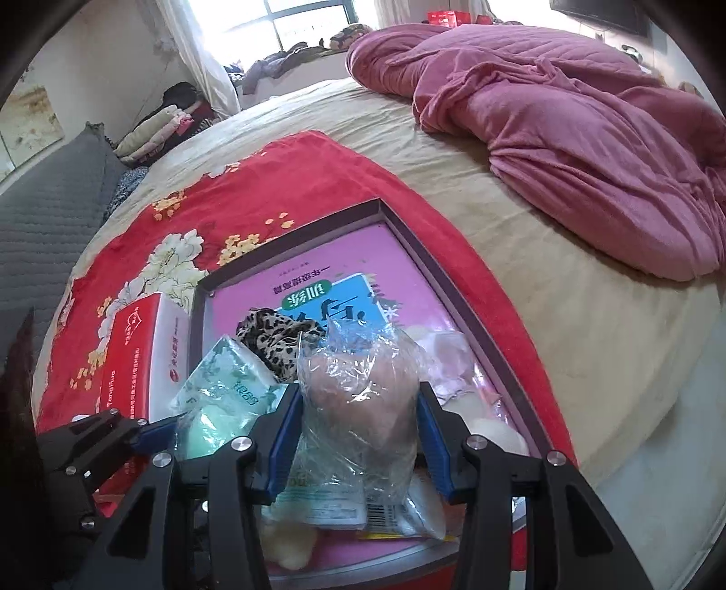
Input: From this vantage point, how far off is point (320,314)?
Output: Around 24.5 cm
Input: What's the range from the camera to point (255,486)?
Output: Around 6.2 cm
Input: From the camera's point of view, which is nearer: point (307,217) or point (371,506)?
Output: Point (371,506)
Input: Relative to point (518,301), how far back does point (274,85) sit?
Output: Around 164.4 cm
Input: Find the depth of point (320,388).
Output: Around 10.6 cm
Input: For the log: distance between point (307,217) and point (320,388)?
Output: Around 28.7 cm
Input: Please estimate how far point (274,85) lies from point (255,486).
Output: Around 297.5 cm
